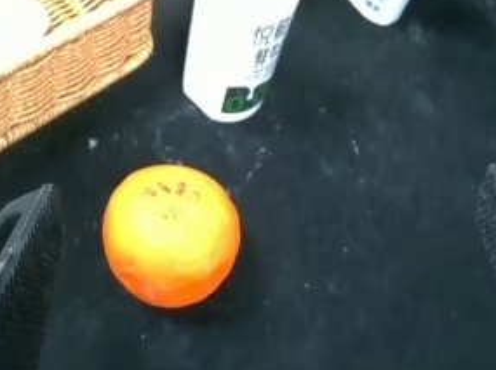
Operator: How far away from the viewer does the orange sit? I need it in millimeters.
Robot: Looks like 270 millimeters.
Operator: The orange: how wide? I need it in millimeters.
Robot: I'd estimate 68 millimeters.
